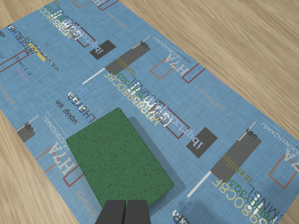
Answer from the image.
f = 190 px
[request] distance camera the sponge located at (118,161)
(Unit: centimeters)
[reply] The depth is 16.6 cm.
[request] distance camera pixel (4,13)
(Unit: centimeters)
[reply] The depth is 28.3 cm.
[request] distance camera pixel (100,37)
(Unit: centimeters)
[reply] The depth is 26.3 cm.
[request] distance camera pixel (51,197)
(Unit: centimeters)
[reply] The depth is 18.3 cm.
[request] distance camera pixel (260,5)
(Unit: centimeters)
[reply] The depth is 29.0 cm.
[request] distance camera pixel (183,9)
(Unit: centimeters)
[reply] The depth is 28.7 cm.
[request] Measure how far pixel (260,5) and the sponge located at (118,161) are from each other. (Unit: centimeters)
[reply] ~31.1 cm
